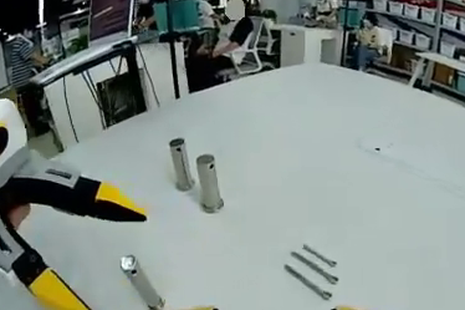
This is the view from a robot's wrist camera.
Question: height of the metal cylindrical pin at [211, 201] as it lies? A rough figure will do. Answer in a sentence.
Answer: Its top is 64 mm up.

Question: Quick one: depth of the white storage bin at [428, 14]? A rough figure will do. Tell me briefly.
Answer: Depth: 3142 mm.

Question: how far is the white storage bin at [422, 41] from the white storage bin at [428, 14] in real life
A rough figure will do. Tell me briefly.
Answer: Approximately 581 mm.

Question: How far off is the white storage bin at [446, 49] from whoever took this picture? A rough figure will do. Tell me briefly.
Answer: 3234 mm.

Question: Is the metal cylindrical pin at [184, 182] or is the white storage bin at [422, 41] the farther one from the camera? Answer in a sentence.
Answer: The farther one is the white storage bin.

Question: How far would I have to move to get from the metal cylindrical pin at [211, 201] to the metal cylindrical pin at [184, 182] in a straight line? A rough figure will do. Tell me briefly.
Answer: Around 57 mm, point to point.

